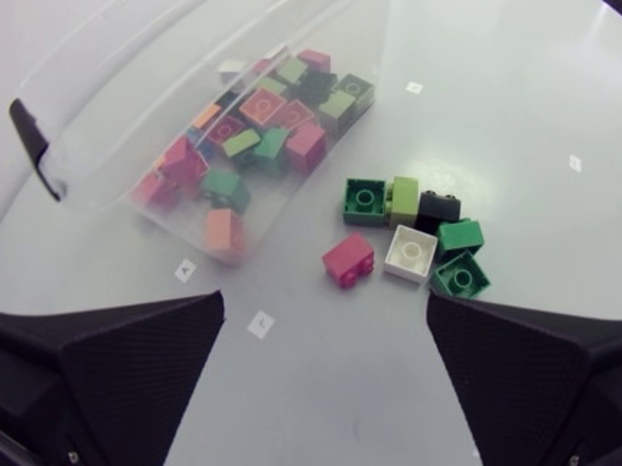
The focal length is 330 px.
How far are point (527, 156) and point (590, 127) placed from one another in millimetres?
127

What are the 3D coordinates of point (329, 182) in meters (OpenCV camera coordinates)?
(0.016, -0.044, 0.283)

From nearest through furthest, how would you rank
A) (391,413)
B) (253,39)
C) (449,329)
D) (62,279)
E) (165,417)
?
(165,417) → (449,329) → (253,39) → (391,413) → (62,279)

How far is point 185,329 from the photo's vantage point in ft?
0.264

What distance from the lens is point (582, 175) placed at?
246mm

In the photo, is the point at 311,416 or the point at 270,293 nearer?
the point at 311,416

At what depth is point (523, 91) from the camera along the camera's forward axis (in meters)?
0.298

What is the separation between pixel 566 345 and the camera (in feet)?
0.128

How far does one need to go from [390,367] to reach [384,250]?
0.090 metres

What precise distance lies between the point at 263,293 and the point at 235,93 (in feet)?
0.519

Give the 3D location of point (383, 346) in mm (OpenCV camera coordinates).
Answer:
(51, 83, 223)

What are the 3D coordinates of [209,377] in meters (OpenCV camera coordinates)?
(-0.079, 0.113, 0.230)

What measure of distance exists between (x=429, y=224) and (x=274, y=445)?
20.1 cm

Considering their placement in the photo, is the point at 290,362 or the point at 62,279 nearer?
the point at 290,362

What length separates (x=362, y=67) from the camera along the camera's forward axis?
0.241 m

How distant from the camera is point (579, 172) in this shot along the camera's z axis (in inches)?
9.78

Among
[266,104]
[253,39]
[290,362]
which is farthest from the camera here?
[290,362]

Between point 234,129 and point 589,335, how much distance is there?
0.164m

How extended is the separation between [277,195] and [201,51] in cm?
17.6

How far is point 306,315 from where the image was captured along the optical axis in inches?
9.46

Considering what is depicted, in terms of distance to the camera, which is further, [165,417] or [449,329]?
[449,329]

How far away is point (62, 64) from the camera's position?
17.1cm

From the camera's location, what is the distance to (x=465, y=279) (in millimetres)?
218
